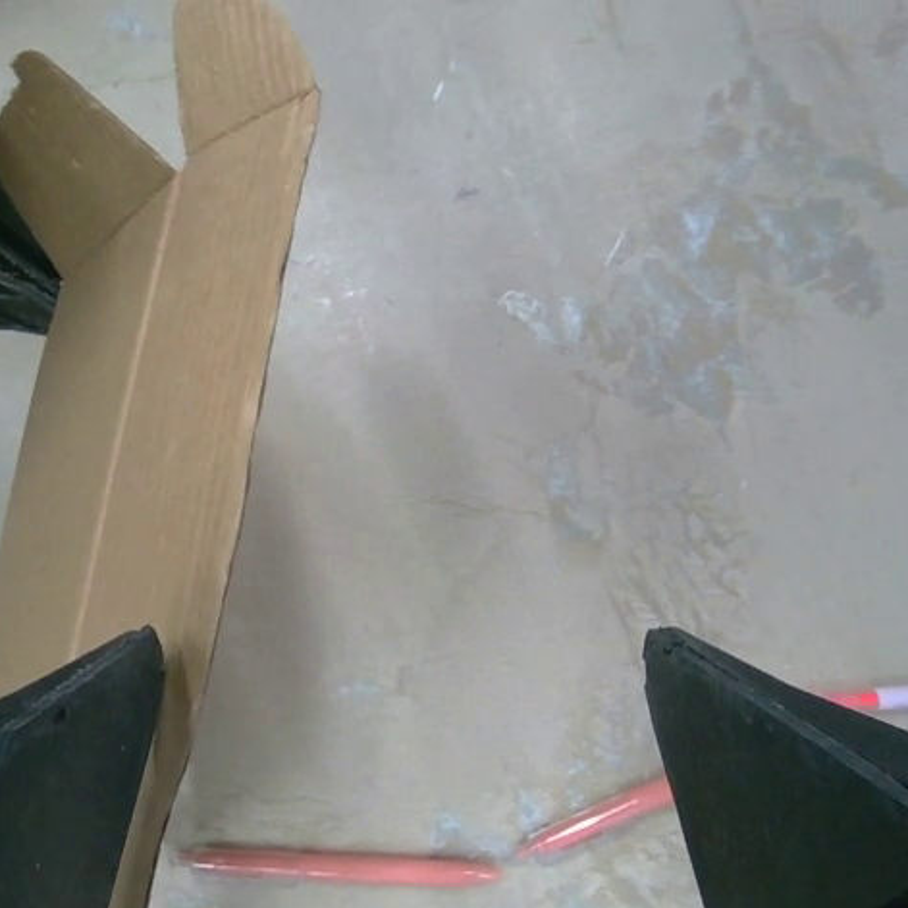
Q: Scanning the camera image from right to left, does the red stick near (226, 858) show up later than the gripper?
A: yes
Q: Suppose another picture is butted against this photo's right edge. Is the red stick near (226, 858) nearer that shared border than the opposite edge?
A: no
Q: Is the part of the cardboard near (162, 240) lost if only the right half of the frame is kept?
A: yes
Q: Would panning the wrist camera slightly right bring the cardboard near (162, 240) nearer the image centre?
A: no
